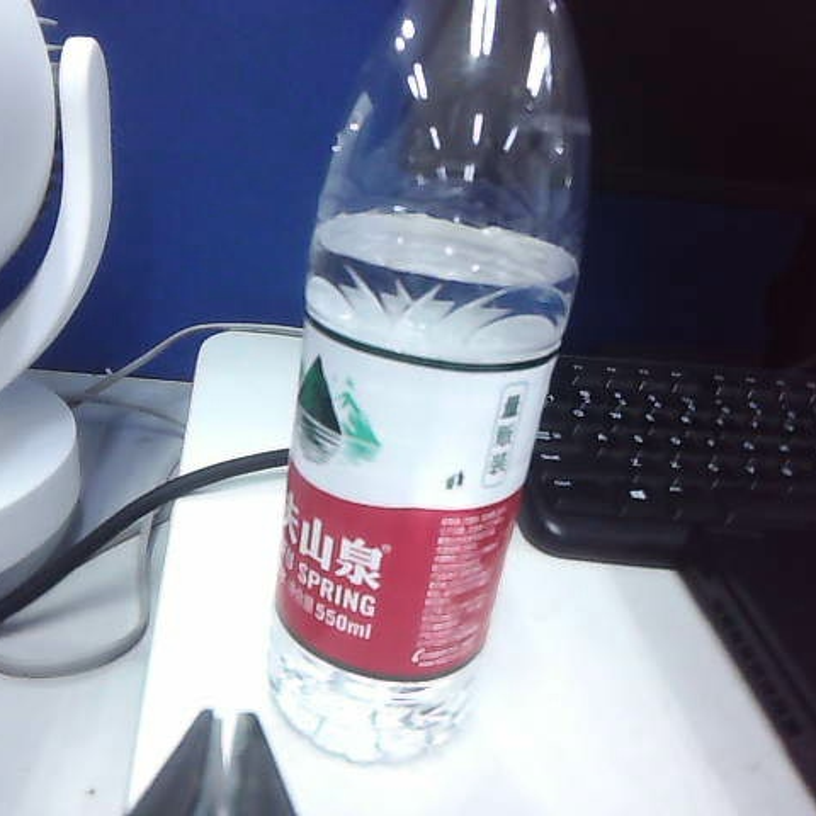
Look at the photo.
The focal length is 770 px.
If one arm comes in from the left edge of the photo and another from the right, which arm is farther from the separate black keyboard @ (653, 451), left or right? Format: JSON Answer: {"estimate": "left"}
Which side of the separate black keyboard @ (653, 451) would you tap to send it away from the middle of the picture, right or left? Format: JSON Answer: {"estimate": "left"}
